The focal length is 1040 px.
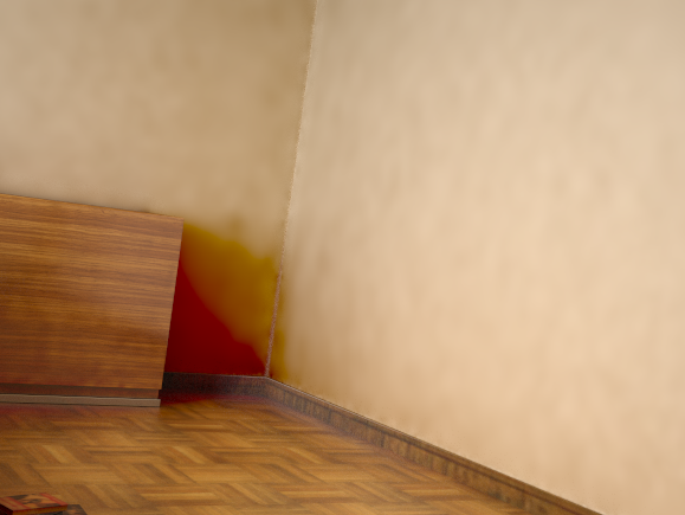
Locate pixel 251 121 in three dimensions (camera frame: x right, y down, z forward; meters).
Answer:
(-0.48, -0.72, 5.51)

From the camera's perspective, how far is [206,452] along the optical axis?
13.5ft

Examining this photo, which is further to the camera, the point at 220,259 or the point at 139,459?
the point at 220,259

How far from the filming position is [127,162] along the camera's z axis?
5.18 m

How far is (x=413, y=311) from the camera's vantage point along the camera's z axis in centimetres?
463

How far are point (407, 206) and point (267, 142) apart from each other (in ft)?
3.77

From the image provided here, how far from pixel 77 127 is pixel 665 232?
287 centimetres

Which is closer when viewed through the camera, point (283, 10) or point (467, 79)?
point (467, 79)

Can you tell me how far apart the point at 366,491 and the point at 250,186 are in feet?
7.11

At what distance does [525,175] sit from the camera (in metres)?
4.09

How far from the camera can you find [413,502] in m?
3.80

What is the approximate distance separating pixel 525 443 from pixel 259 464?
40.0 inches

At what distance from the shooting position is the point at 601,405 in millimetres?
3649

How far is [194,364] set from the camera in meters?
5.47

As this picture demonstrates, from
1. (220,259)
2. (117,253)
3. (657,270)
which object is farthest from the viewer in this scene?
(220,259)

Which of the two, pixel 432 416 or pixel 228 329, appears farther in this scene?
pixel 228 329

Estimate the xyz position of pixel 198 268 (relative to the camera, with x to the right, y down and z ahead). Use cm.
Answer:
(-75, 5, 543)

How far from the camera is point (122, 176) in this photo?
5171 mm

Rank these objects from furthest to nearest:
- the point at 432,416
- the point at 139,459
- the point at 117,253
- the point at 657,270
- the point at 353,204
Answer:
the point at 353,204, the point at 117,253, the point at 432,416, the point at 139,459, the point at 657,270

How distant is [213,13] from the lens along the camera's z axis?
5344 millimetres

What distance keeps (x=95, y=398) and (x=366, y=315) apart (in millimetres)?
1303

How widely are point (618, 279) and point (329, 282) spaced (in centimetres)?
191

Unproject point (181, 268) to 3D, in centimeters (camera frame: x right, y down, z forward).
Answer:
(-83, 5, 538)
